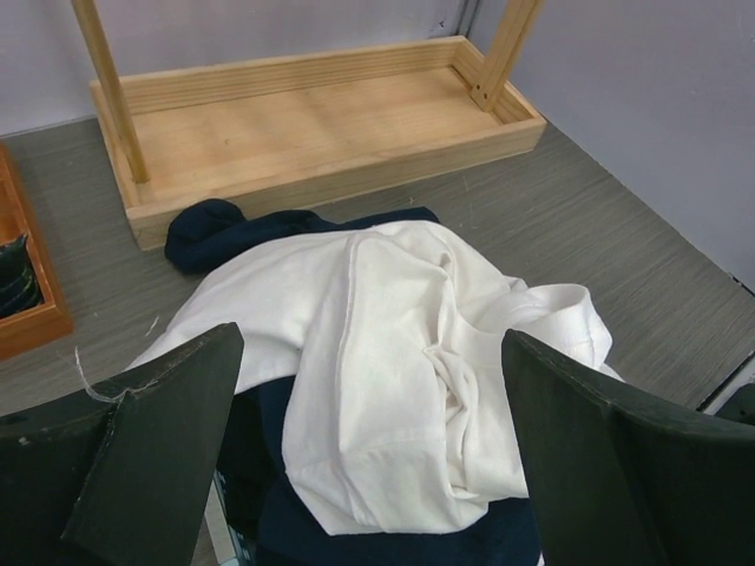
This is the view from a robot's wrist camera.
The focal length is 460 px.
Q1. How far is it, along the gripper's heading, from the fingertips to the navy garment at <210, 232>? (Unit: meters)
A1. Around 0.252 m forward.

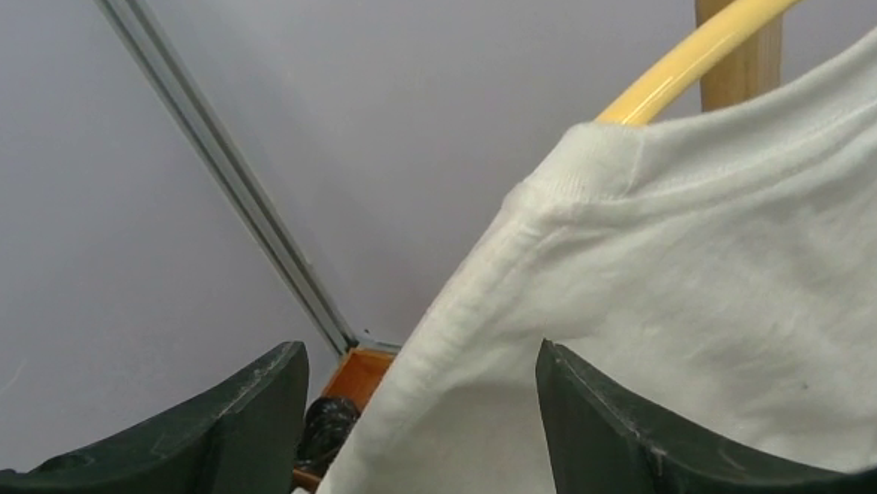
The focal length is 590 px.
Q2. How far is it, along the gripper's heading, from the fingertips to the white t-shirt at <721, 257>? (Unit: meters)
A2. Around 0.024 m forward.

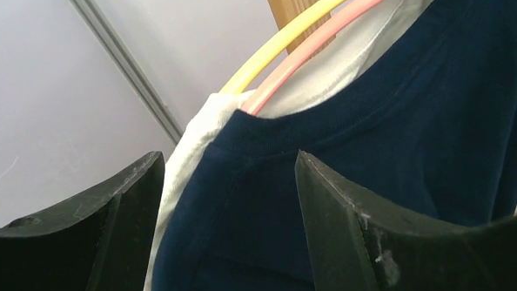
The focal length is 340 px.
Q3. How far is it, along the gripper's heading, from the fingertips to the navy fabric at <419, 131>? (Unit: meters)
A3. Around 0.071 m forward.

